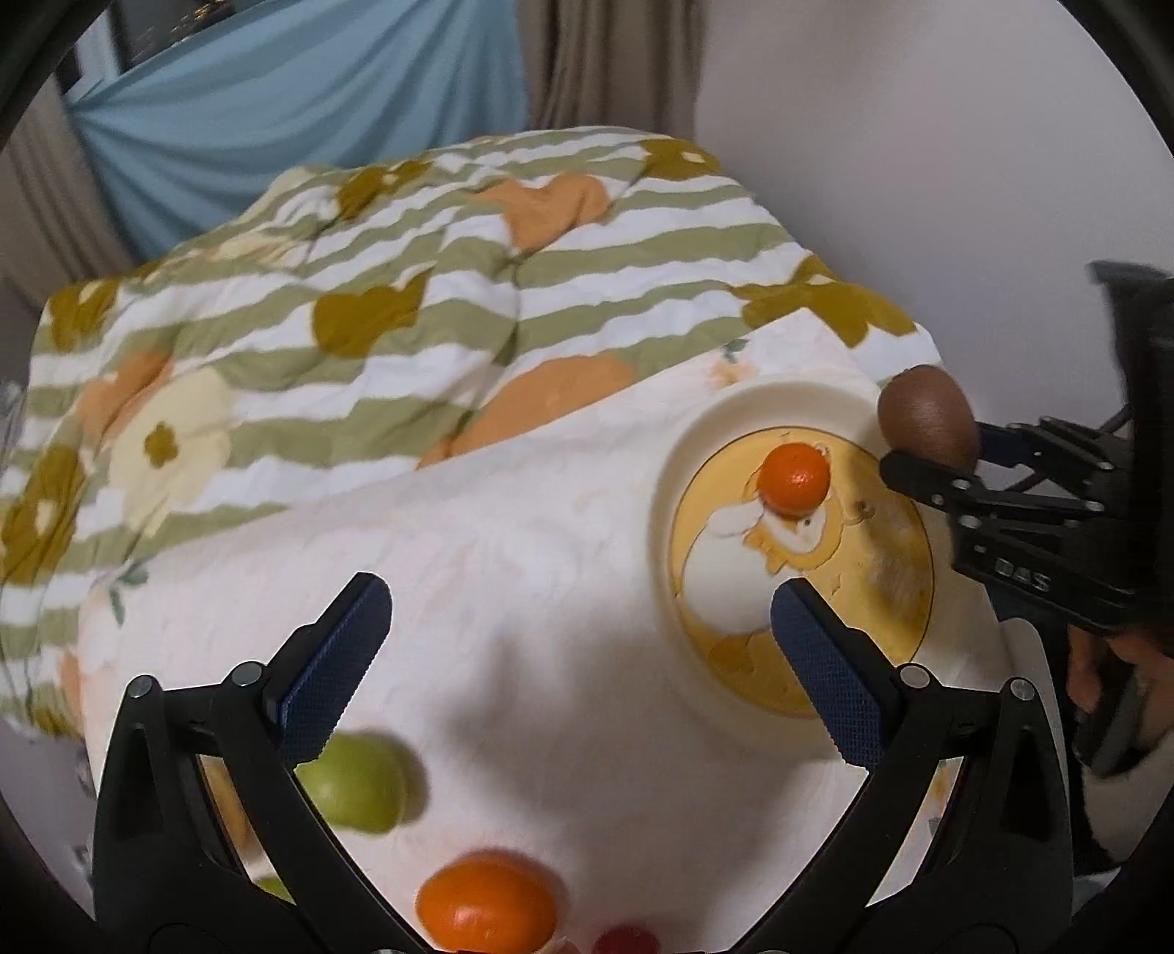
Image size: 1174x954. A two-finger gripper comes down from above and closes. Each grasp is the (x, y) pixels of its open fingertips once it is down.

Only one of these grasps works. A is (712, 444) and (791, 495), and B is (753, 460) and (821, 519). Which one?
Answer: B

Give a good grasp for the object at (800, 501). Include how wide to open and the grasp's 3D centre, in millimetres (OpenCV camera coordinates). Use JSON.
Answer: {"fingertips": [[745, 455], [826, 526]], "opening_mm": 59, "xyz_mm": [106, 22, 220]}

